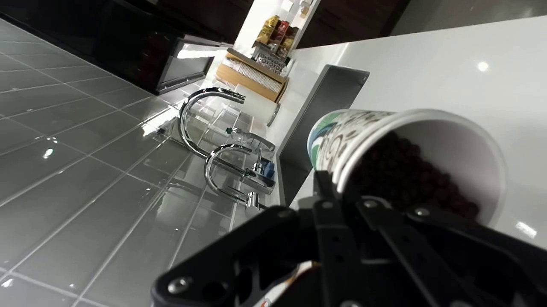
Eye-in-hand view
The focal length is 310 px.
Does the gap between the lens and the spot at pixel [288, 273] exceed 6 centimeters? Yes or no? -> yes
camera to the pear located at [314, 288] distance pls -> No pear in view, so I can't say.
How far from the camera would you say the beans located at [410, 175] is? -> The camera is 19.8 centimeters from the beans located at [410, 175].
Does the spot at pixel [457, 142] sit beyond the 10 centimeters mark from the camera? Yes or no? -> yes
